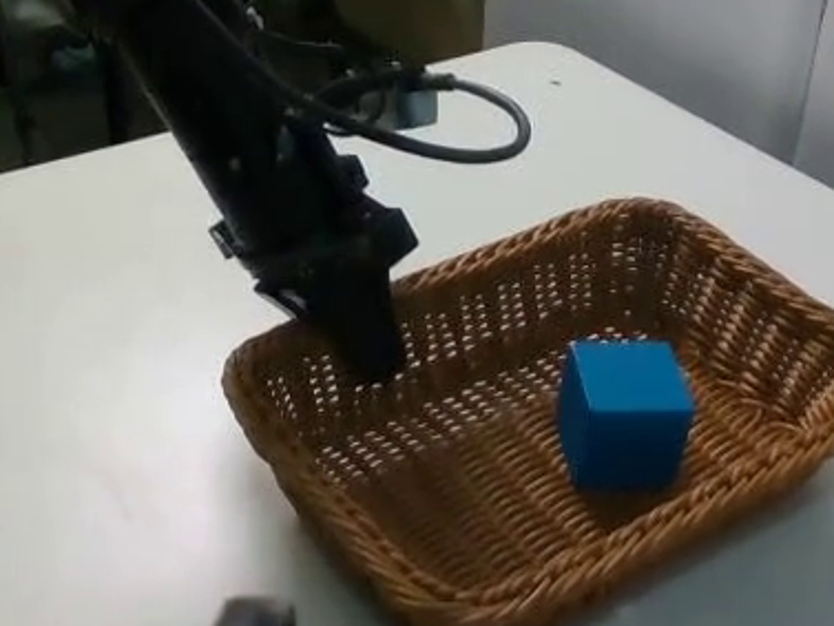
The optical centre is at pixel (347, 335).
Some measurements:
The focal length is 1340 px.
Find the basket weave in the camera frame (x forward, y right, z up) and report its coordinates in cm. (66.7, 4.1, -7.1)
